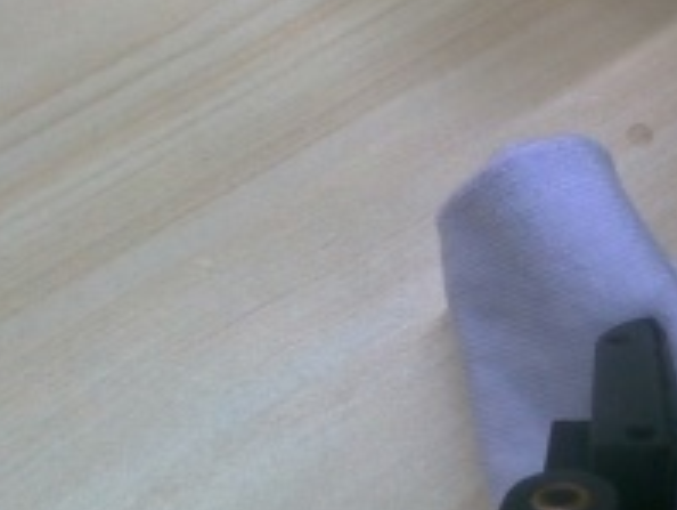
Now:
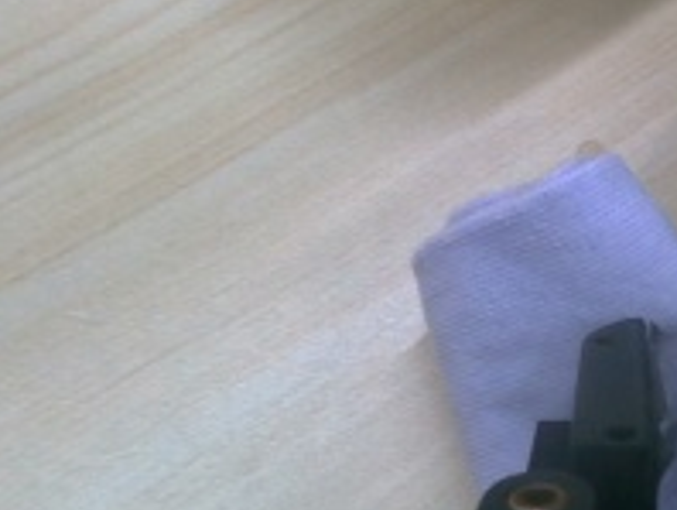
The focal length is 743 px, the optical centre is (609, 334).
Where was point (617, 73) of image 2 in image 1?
[664, 64]
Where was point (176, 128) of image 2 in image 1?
[283, 105]
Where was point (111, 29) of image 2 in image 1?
[228, 19]
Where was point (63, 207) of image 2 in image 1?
[190, 171]
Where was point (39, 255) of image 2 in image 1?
[171, 211]
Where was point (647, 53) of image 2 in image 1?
out of view
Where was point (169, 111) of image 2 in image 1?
[277, 90]
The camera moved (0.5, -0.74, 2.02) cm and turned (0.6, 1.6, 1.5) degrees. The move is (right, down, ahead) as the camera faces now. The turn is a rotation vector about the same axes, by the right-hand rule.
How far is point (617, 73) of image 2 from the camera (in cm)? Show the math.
Match in image 1: (664, 64)
Lens distortion: small
Without the rotation = (664, 64) rotated by (-0.6, -1.6, -1.5) degrees = (636, 72)
Disparity in x = 636 - 617 = 19 px
Pixels from centre = 636 - 609 = 27 px
Depth = (focal length * move right - pixels from centre * move ahead) / disparity = (743 * 0.5 - 27 * 2.02) / 19 = (371.5 - 54.54) / 19 = 316.96 / 19 = 16.7 cm
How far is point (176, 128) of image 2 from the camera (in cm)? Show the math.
Match in image 1: (283, 105)
Lens distortion: small
Without the rotation = (283, 105) rotated by (-0.6, -1.6, -1.5) degrees = (253, 120)
Disparity in x = 253 - 176 = 77 px
Pixels from centre = 253 - 609 = -356 px
Depth = (focal length * move right - pixels from centre * move ahead) / disparity = (743 * 0.5 - (-356) * 2.02) / 77 = (371.5 - (-719.12)) / 77 = 1090.62 / 77 = 14.2 cm
